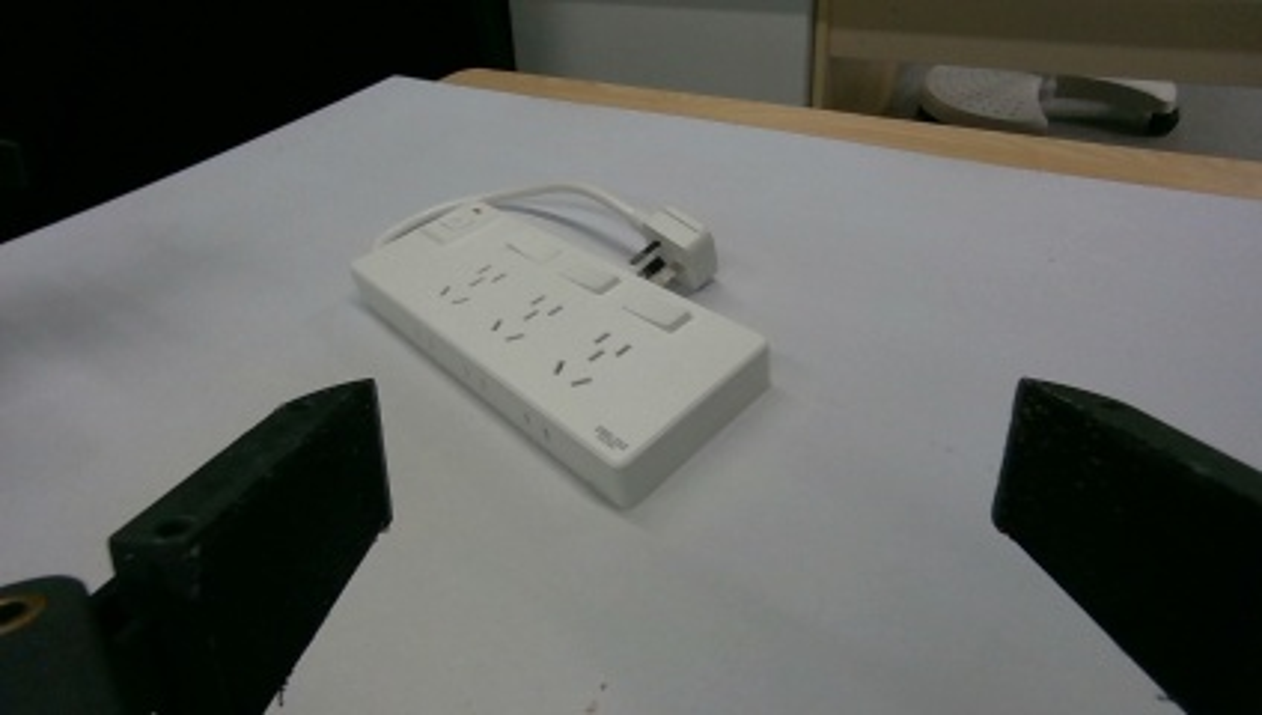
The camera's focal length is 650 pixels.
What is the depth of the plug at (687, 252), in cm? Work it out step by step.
True span ≈ 3.4 cm
Endpoints: (649, 242), (715, 260)
Span in pixels = √((715 - 649)² + (260 - 242)²) = 68 px
Depth = focal length · true span / span in pixels = 650 · 3.4 / 68 = 32.5 cm
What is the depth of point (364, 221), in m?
0.43
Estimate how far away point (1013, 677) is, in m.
0.18
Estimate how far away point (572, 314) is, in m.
0.28
